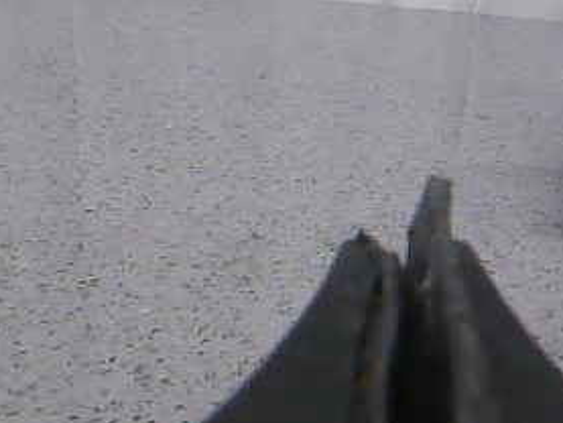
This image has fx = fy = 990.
- farther-by point column 501, row 13 vs point column 129, row 188: 0.338 m.
- farther-by point column 490, row 15 vs point column 263, row 310: 0.427 m.
- farther-by point column 486, row 31 vs point column 35, row 177: 0.281 m.
- point column 236, row 17 camera range: 0.711 m.
- est. distance point column 35, row 177 to point column 129, row 188: 0.040 m.
